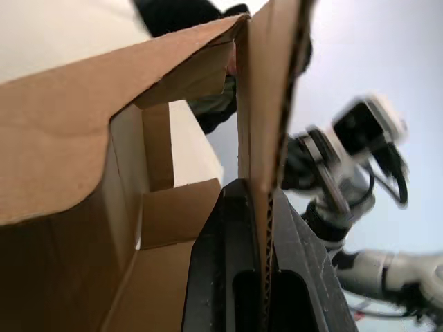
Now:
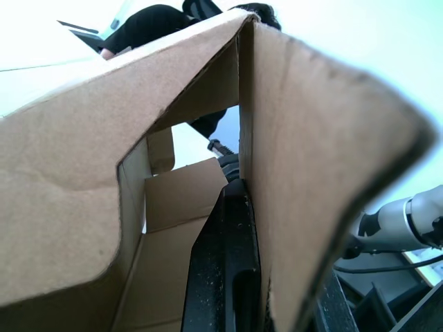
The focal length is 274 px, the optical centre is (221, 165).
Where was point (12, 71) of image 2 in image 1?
out of view
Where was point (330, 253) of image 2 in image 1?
on the gripper
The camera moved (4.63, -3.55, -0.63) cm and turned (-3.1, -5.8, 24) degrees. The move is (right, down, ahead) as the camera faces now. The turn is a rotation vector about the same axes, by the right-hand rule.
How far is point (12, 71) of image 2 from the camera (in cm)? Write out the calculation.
Same point in image 1: out of view, so can't triangulate
Estimated depth: about 37.5 cm
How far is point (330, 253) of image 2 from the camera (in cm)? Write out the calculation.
Same point in image 1: it moves with the camera, so can't triangulate
Estimated depth: about 3.9 cm
